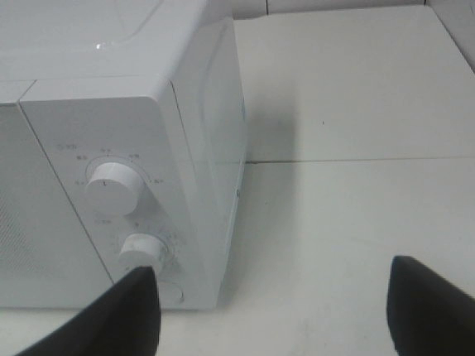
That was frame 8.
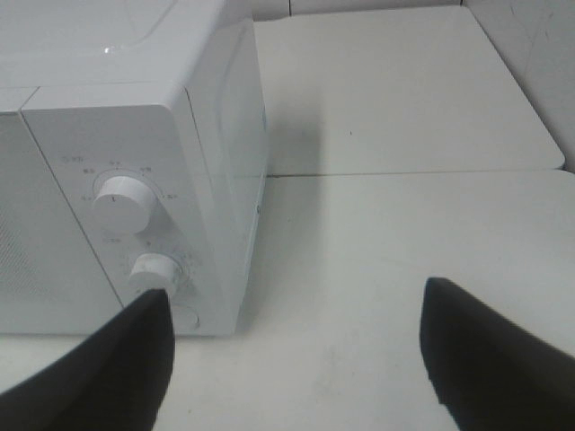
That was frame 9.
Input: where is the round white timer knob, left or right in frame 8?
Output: left
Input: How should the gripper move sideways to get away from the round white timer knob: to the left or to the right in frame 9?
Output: right
